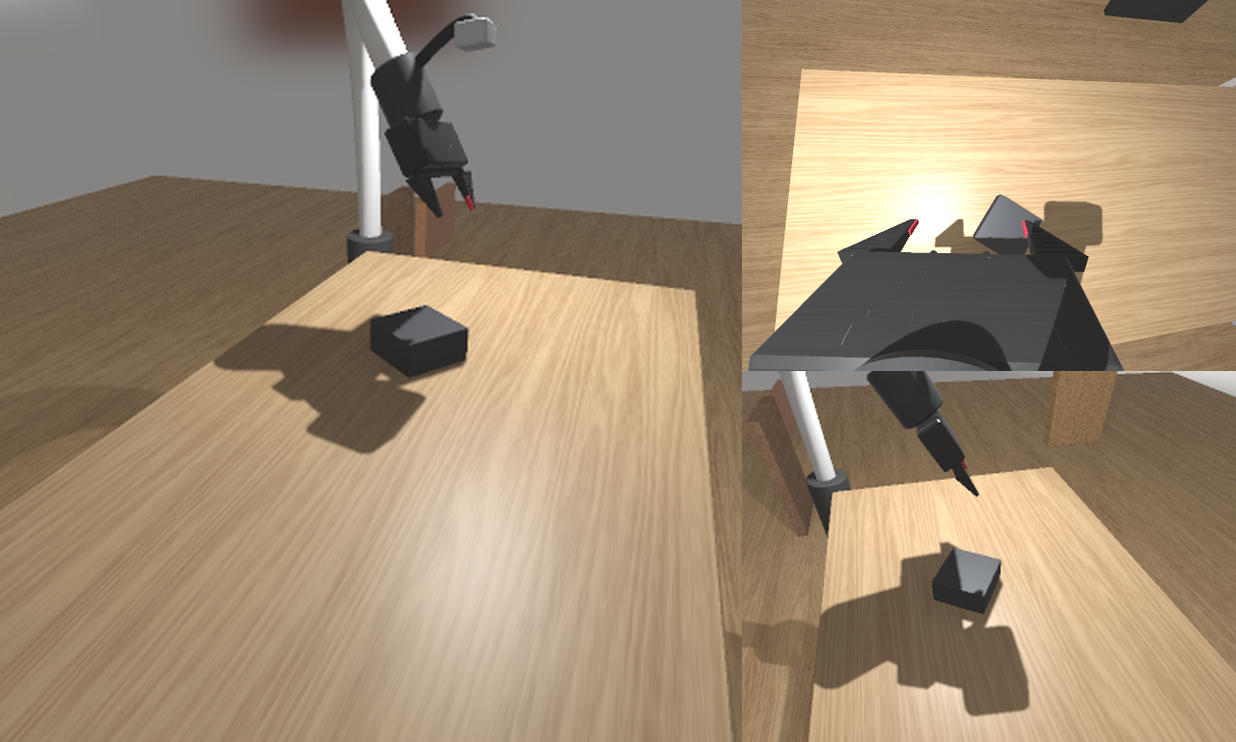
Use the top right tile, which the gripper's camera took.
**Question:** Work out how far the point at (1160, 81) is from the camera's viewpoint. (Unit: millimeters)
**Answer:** 1610 mm

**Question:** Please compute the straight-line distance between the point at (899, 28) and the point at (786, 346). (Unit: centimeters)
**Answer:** 191 cm

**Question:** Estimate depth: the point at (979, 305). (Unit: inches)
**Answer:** 3 in

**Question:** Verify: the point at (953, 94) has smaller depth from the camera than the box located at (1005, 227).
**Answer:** nope

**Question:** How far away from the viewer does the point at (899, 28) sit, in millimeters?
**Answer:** 1344 mm

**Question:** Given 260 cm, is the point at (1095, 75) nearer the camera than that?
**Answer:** yep

